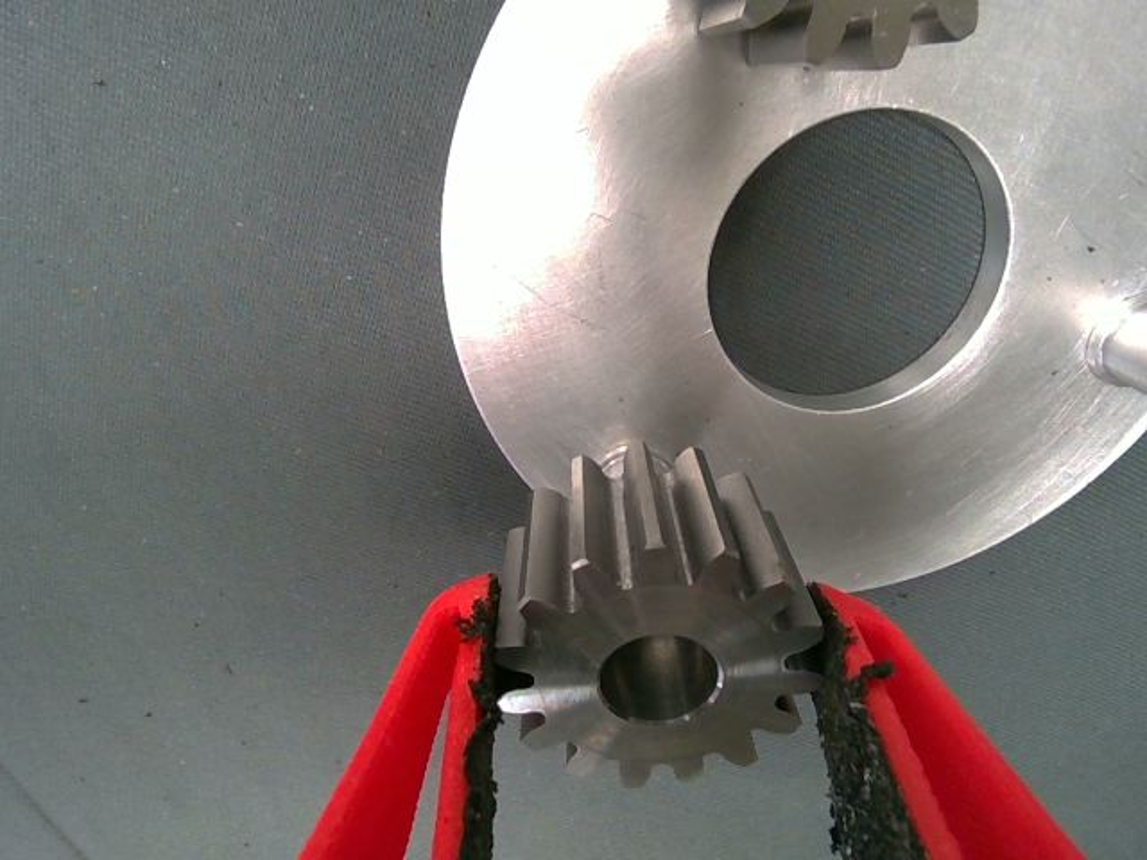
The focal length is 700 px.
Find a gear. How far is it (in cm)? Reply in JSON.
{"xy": [658, 617], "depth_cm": 8.1}
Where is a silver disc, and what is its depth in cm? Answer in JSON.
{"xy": [612, 135], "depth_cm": 10.4}
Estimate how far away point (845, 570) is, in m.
0.145
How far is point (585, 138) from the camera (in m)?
0.104
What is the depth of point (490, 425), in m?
0.127
